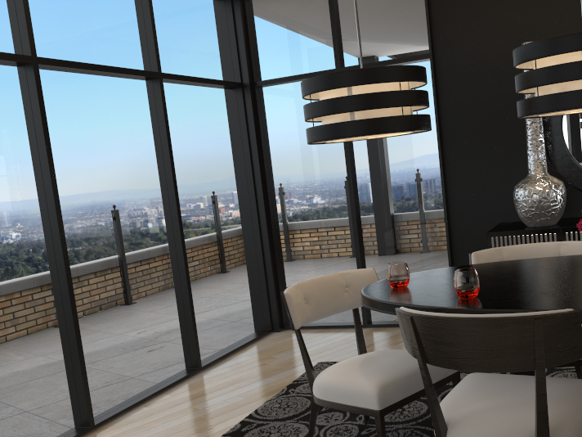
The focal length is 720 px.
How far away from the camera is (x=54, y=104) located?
4095mm

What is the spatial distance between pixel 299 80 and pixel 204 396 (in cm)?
265

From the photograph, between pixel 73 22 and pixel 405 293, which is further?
pixel 73 22

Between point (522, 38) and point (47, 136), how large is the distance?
3244 mm

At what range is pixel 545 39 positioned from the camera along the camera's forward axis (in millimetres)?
2554

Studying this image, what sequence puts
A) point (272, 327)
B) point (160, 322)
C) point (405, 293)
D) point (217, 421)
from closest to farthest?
point (405, 293) → point (217, 421) → point (160, 322) → point (272, 327)

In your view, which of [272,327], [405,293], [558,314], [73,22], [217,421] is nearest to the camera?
[558,314]

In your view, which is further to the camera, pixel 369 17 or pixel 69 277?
pixel 369 17

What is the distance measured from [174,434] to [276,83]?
3043 mm

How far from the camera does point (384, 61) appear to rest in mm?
5452

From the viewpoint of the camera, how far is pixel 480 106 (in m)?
5.25

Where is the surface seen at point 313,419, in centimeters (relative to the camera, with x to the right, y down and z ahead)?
(10, 91, 323)

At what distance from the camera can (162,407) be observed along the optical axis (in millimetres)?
4319

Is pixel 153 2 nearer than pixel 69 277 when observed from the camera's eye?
No

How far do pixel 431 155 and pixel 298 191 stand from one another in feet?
3.73

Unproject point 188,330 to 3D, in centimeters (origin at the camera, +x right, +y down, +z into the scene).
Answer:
(-71, 77, 502)

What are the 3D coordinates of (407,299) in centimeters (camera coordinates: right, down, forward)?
(45, 32, 276)

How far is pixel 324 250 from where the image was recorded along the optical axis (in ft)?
19.3

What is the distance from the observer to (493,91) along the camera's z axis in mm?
5197

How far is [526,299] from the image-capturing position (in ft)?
8.20

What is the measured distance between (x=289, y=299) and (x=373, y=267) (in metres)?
2.70

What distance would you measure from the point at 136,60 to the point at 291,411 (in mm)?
2455

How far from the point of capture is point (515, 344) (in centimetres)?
217
